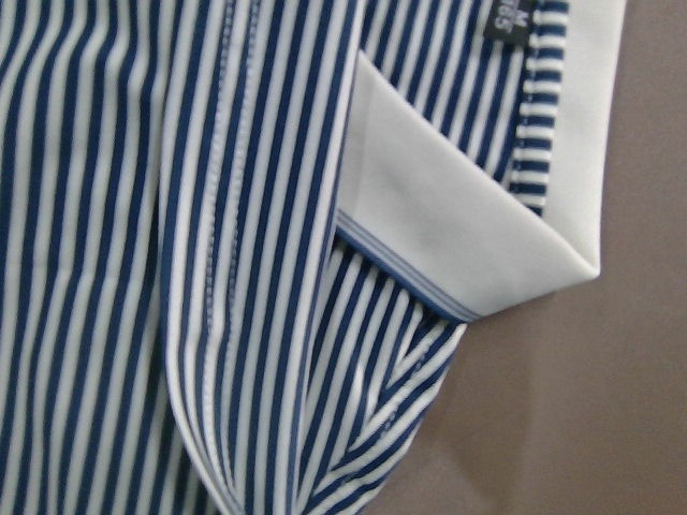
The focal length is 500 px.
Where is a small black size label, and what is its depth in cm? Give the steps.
Location: (509, 20)
Endpoints: (488, 17), (529, 23)
Span in the image = √((529 − 488)² + (23 − 17)²) = 41 px
Physical span ≈ 1.3 cm
Distance = focal length × physical span ÷ span in the image = 500 × 1.3 ÷ 41 = 15.9 cm
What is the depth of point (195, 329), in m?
0.136
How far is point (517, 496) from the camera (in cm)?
16.5
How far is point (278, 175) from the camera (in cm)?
13.3
